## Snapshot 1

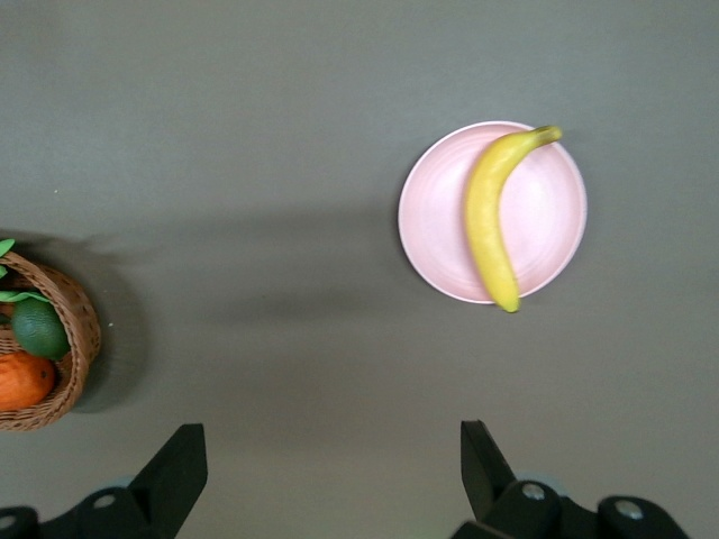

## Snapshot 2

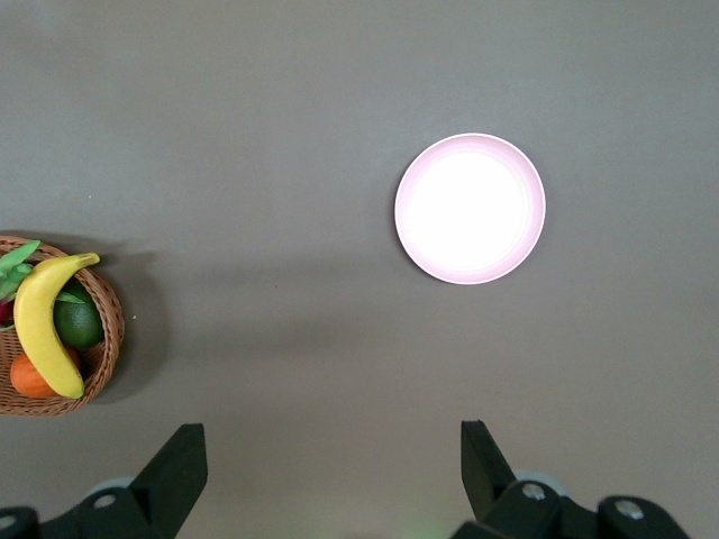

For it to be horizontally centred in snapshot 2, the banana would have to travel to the right.
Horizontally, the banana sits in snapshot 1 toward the right.
